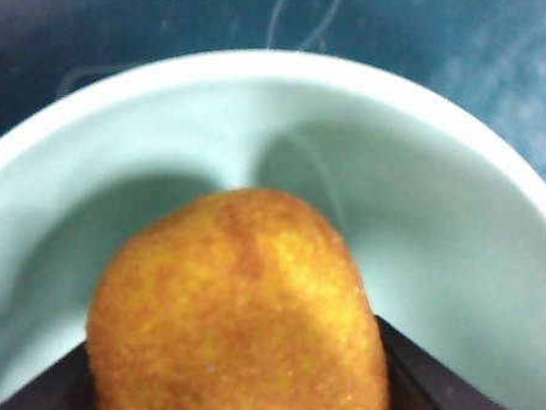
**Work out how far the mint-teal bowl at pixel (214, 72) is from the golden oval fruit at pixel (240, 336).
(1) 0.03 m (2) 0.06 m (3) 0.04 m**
3

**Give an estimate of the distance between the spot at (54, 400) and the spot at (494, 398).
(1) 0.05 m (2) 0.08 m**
2

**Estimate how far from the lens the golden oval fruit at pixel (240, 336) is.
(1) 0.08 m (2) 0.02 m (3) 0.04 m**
1

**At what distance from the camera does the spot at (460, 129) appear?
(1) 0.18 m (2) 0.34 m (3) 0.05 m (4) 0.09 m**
4

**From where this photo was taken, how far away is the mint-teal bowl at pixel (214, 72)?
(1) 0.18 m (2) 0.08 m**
2

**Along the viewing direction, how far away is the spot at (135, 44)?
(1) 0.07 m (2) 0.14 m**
2

